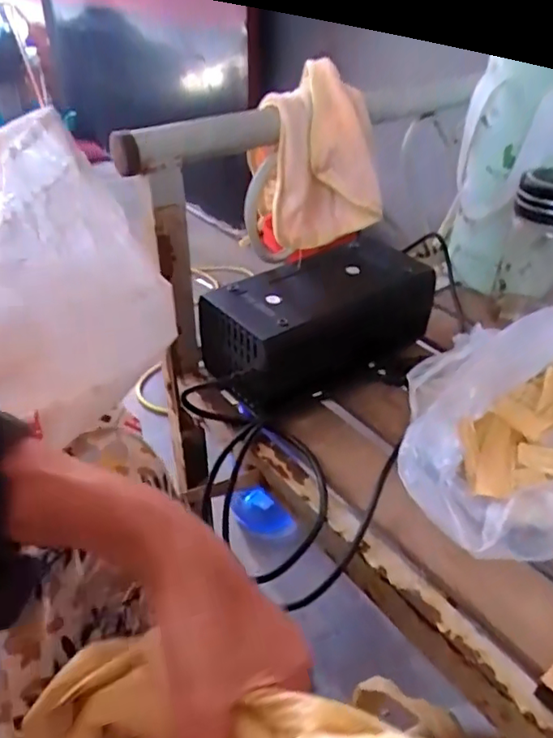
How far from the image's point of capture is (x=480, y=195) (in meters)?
0.615

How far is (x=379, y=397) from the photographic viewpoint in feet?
1.835

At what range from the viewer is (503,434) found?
43.9cm

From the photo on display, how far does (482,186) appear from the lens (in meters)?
0.608

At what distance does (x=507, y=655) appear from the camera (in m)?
0.340

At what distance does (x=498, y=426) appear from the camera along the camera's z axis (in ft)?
1.466

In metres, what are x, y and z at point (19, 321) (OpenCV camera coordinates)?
(-0.169, -0.031, 0.376)

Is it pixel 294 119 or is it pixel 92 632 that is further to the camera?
pixel 294 119

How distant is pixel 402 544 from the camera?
404 millimetres

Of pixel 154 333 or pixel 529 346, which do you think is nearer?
pixel 154 333

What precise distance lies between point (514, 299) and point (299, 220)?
237 millimetres

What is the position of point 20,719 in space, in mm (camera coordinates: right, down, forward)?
(-123, 169, 276)

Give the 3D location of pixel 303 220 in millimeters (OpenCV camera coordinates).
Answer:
(25, -136, 527)

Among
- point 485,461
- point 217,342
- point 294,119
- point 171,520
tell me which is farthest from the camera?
point 217,342

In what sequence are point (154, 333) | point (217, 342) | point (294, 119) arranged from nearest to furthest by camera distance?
point (154, 333) < point (294, 119) < point (217, 342)

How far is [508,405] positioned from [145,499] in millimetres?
320

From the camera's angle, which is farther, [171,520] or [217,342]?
[217,342]

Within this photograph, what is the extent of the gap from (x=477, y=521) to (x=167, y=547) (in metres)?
0.254

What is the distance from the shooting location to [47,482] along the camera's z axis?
23.7 cm

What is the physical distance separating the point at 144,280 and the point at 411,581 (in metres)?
0.264

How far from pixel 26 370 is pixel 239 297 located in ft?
0.636

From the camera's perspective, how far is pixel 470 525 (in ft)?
1.330

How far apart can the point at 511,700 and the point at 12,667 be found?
10.56 inches
